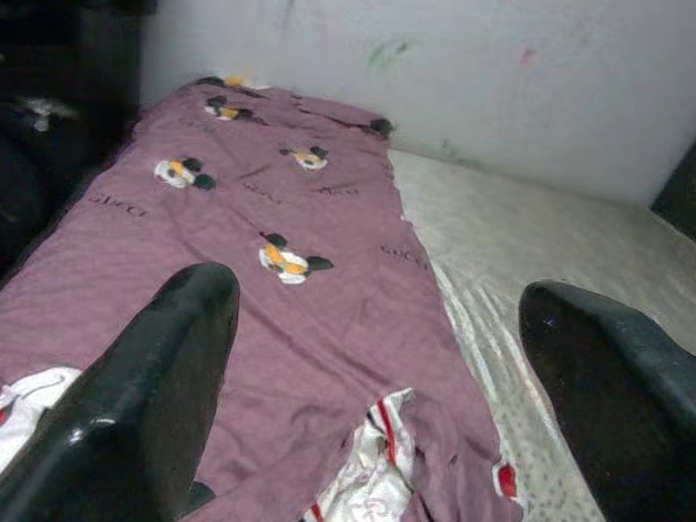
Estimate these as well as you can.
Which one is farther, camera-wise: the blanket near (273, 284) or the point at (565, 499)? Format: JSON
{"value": "blanket near (273, 284)"}
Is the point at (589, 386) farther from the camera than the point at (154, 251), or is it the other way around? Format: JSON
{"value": "point at (154, 251)"}
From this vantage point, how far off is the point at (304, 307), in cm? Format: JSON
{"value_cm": 66.4}
